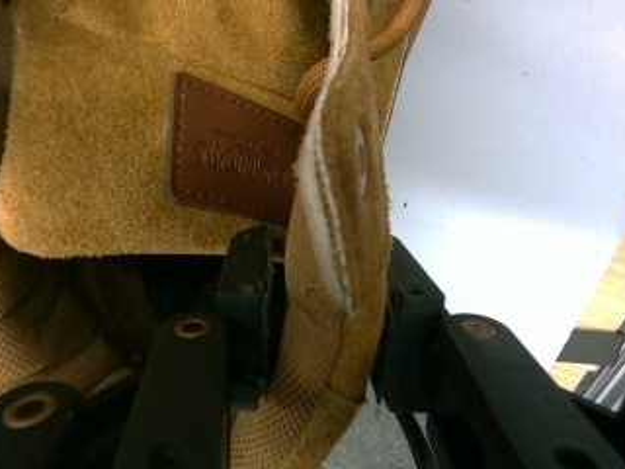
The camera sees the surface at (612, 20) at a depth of 18.2 cm.
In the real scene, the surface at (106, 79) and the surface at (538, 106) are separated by 17.6 cm, point to point.
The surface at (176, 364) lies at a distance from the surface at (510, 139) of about 18.4 cm.
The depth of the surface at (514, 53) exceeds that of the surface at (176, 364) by 12.4 cm.
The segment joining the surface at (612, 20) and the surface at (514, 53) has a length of 3.7 cm.
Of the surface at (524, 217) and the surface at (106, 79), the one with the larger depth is the surface at (524, 217).
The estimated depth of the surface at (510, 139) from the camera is 19.7 cm.
